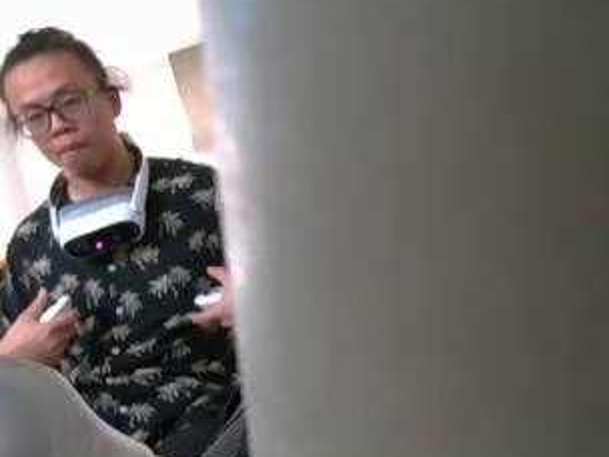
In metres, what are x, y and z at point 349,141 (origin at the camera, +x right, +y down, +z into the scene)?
(0.003, -0.005, 0.049)

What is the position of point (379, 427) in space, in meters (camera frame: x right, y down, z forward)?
(0.005, 0.013, 0.053)

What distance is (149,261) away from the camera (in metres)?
1.453

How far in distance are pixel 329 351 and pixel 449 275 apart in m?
0.011

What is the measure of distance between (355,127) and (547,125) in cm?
1.2

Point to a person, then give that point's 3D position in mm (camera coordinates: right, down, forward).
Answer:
(107, 281), at (-339, 95, 1469)

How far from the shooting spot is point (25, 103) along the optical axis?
140.3 centimetres

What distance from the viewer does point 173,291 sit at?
1451 mm

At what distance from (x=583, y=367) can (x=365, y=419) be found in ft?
0.050

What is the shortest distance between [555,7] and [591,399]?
0.076ft

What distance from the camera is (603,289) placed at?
4.5 centimetres

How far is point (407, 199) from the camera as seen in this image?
0.048 meters

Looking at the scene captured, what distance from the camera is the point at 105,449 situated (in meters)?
0.307

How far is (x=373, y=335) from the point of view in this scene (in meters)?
0.052

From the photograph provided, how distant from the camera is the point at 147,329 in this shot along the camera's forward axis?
1.463m
